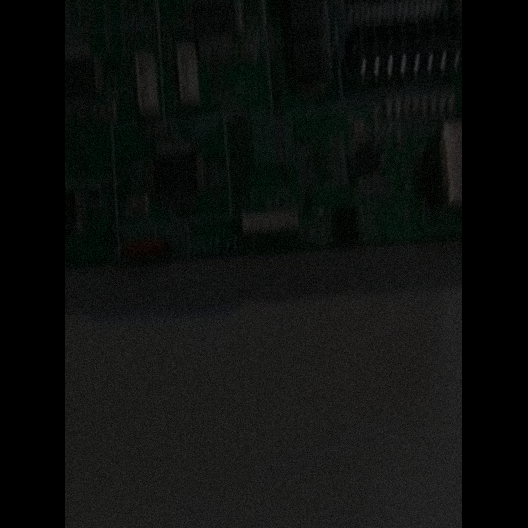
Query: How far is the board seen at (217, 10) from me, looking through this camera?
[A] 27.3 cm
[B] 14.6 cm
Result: B
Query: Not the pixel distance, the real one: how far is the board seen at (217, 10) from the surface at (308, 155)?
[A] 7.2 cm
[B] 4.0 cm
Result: B
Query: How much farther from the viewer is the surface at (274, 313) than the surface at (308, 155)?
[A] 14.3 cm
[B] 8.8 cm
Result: A
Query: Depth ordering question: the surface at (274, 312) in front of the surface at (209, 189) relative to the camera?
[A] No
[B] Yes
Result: A
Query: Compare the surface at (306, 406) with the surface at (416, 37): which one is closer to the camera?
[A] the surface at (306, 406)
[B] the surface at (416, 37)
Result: B
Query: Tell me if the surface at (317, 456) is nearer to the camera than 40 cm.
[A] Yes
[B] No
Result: A
